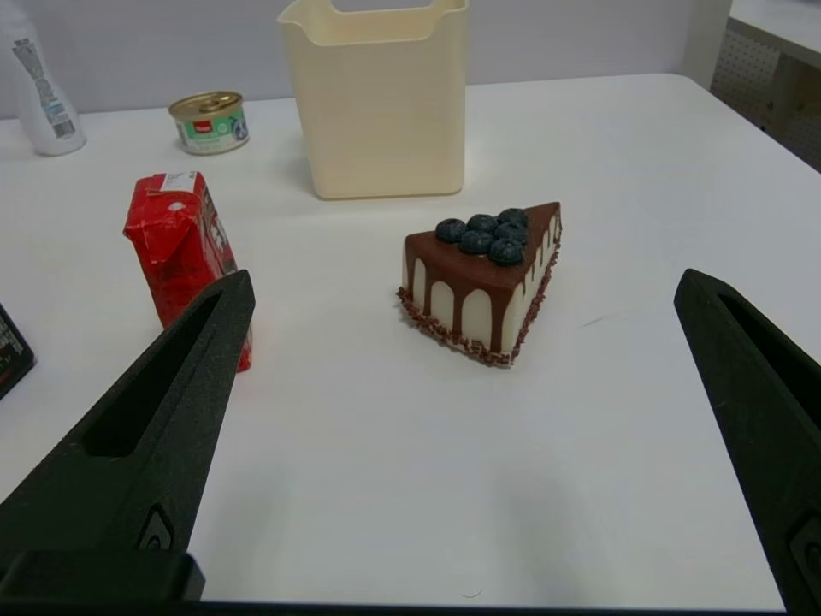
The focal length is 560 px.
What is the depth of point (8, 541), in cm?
6.1
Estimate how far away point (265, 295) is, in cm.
33.0
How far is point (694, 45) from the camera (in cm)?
58.9
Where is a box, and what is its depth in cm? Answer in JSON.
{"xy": [377, 97], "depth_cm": 36.9}
